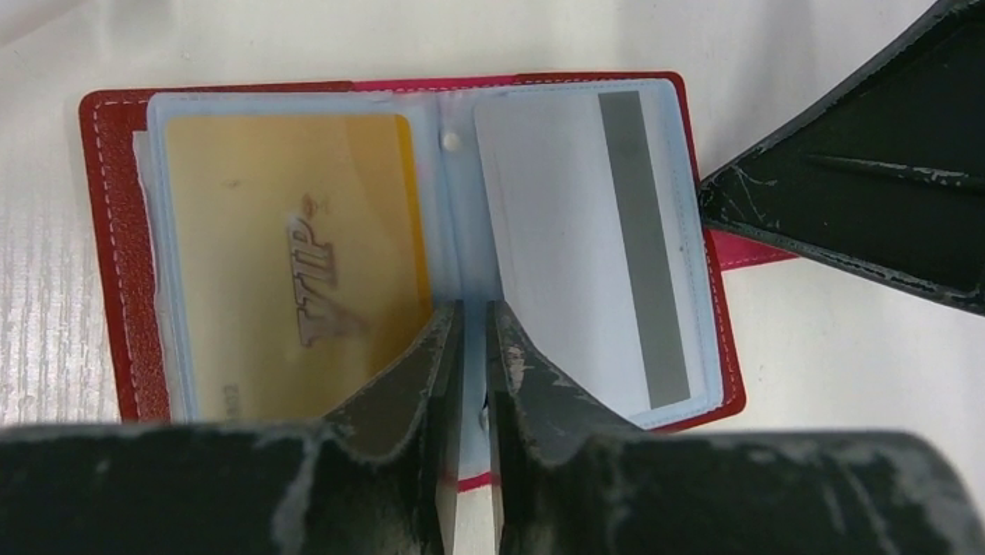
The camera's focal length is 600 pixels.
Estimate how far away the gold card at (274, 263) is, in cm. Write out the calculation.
Physical size ≈ 5.1 cm
Edges: (180, 275), (423, 245)
Size in the image = √((423 - 180)² + (275 - 245)²) = 245 px
Depth = focal length × physical size / size in the image = 600 × 5.1 / 245 = 12.5 cm
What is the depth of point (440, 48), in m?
0.16
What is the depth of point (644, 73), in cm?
17.9
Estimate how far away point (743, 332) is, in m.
0.19
